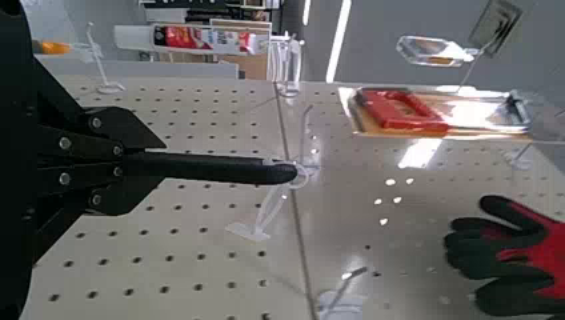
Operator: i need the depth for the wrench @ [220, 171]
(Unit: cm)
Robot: Around 11.2 cm
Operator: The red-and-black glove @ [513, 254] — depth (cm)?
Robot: Around 21.6 cm
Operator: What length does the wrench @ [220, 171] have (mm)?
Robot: Around 70 mm
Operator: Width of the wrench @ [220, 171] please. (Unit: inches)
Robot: Around 0.4 in
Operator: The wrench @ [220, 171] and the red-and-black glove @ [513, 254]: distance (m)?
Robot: Around 0.233 m
